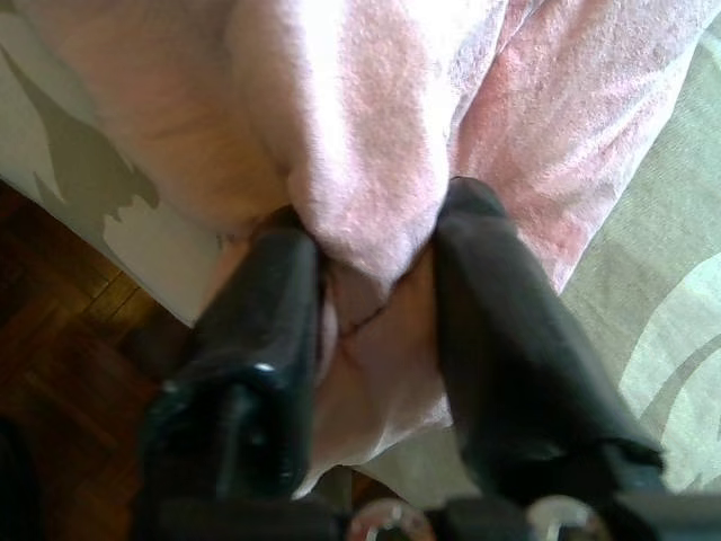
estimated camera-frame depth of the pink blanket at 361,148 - 6.6 centimetres
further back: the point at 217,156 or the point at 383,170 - the point at 217,156
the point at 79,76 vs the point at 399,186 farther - the point at 79,76
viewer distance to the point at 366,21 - 6.2 centimetres
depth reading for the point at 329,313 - 8.1 centimetres
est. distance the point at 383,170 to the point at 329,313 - 2.8 centimetres
